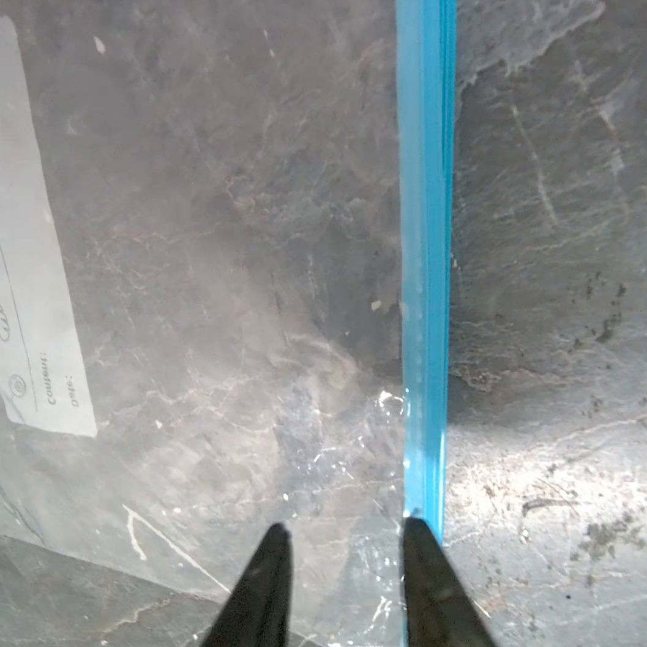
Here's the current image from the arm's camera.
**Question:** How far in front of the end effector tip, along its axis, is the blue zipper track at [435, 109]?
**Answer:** 4.3cm

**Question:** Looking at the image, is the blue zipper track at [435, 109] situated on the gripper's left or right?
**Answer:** right

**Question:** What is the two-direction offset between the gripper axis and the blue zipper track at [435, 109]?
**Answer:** 2.1cm to the right / 8.6cm up

